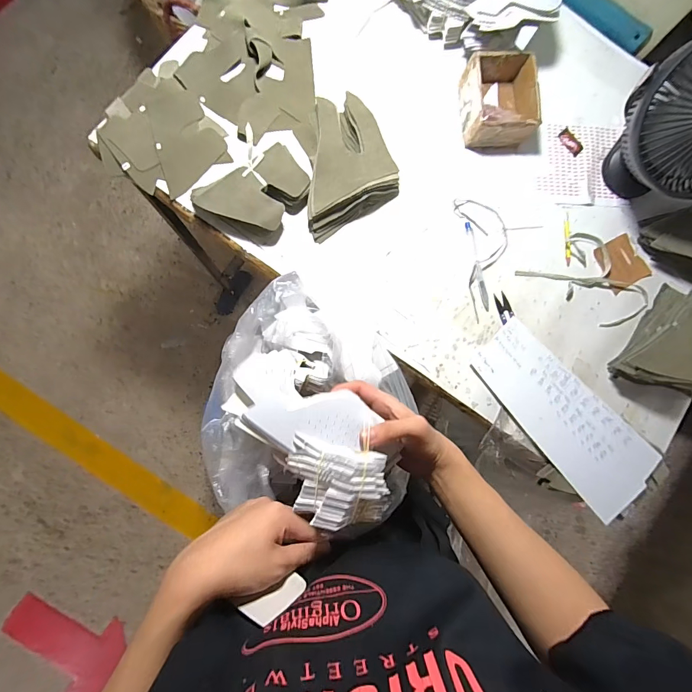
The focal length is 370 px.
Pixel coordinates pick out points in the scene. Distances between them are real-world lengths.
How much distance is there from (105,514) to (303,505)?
1309 millimetres

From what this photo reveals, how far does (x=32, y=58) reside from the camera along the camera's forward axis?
1.41 meters

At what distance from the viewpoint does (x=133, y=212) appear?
138.5 centimetres

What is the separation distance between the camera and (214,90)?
1.893 feet

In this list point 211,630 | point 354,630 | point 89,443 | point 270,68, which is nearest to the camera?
point 354,630

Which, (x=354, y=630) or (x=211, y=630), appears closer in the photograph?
(x=354, y=630)

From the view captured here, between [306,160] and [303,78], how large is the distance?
140 mm

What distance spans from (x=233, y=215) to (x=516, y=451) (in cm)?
56.1

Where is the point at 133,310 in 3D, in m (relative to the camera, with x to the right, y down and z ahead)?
(-0.777, -0.129, 1.341)

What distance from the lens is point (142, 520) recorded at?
4.186 ft

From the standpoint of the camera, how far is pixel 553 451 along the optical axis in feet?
1.84

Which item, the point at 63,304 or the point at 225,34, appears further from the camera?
the point at 63,304

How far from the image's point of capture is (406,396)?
0.51 meters

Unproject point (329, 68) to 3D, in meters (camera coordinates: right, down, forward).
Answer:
(-0.027, -0.461, 0.609)

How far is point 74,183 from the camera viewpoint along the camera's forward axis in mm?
1391

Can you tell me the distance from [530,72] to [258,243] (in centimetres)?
52.1

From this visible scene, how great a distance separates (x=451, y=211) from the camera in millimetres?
606

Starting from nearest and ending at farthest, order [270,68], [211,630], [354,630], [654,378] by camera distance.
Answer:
[354,630], [211,630], [654,378], [270,68]

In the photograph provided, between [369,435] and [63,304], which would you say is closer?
[369,435]

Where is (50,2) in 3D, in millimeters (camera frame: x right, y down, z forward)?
(-1191, -1384, 1476)

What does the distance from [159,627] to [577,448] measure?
0.58 meters

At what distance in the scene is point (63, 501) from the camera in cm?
127.6

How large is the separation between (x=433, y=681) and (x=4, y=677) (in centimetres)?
183.5
